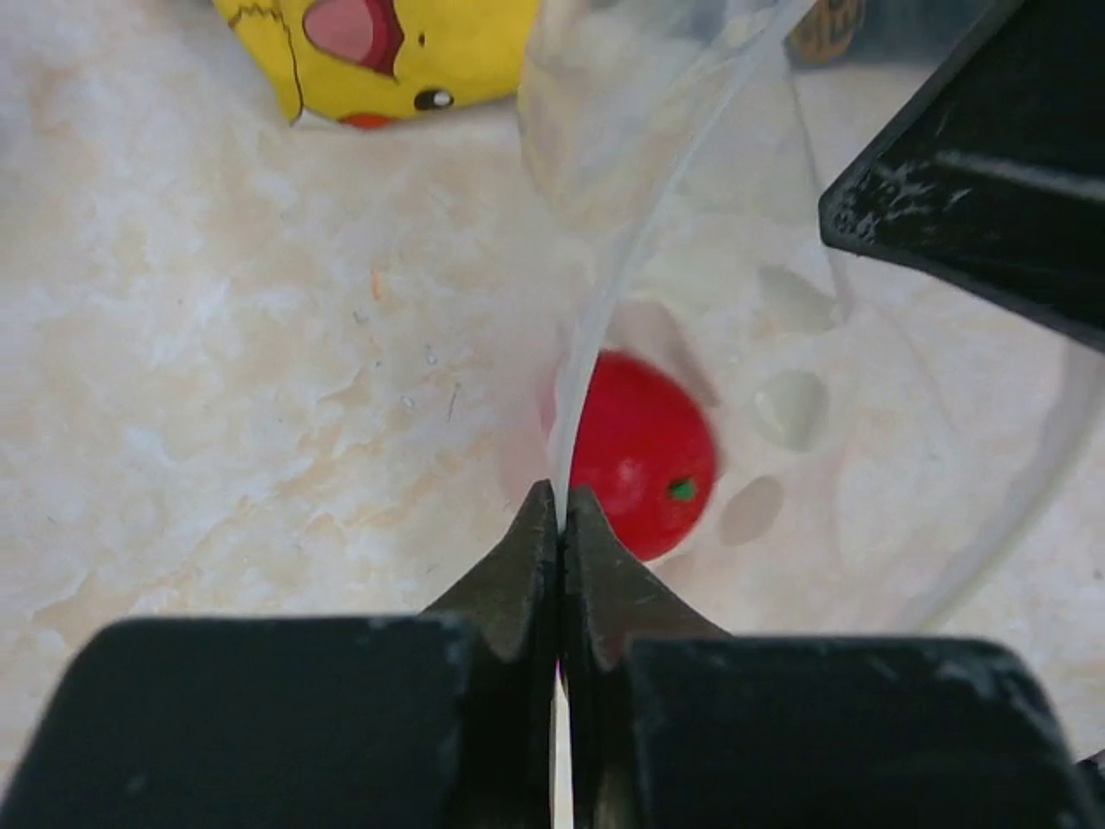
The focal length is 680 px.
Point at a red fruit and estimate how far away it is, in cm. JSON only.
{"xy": [646, 456], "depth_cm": 22.8}
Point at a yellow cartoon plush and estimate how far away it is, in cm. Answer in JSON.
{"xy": [366, 64], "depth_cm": 29.5}
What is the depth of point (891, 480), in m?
0.360
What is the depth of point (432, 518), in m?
0.320
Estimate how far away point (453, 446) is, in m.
0.325
